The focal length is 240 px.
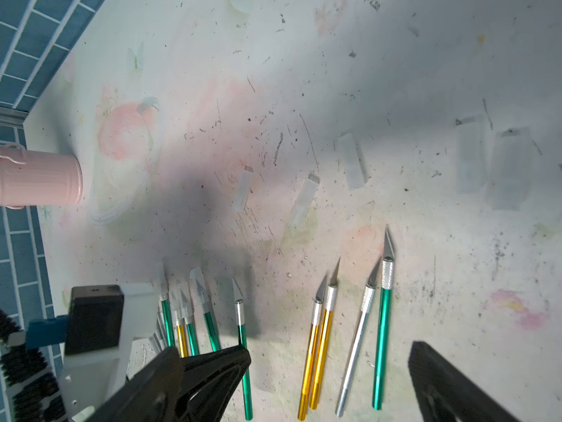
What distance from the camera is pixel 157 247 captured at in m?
0.344

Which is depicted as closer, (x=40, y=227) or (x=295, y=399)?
(x=295, y=399)

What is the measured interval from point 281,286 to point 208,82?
0.733 feet

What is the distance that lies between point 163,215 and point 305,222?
218mm

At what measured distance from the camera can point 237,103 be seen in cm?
25.3

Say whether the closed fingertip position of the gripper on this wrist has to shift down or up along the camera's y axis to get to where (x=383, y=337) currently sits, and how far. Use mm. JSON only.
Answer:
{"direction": "down", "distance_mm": 39}

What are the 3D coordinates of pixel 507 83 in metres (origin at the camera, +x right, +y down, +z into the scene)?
(0.137, -0.072, 0.141)

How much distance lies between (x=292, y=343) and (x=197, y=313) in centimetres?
14.1

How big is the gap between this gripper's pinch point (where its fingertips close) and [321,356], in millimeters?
138

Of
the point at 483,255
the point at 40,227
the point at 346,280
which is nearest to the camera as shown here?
the point at 483,255

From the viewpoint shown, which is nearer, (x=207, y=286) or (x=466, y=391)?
(x=466, y=391)

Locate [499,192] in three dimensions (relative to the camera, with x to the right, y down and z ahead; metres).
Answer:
(0.137, -0.011, 0.145)

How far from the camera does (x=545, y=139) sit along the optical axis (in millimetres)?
133

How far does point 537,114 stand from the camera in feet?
0.441

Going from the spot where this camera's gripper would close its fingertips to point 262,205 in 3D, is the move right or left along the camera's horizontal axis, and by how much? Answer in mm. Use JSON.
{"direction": "left", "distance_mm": 22}

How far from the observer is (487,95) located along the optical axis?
14.6cm

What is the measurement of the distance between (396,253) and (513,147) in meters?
0.093

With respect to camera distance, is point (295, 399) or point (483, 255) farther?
point (295, 399)

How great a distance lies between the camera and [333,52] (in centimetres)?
19.7

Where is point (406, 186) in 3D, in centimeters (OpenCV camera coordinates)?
(9.2, -1.7, 17.2)

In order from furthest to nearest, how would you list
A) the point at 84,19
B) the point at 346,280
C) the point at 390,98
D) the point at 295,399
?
the point at 84,19 → the point at 295,399 → the point at 346,280 → the point at 390,98

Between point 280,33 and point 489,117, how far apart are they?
0.180 meters

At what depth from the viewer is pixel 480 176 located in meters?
0.149

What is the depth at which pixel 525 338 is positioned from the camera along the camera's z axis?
0.460ft

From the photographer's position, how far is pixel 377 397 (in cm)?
18.4

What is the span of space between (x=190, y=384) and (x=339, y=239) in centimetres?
14.7

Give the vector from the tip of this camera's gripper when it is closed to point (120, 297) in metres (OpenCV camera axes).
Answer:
(-0.097, -0.007, 0.045)
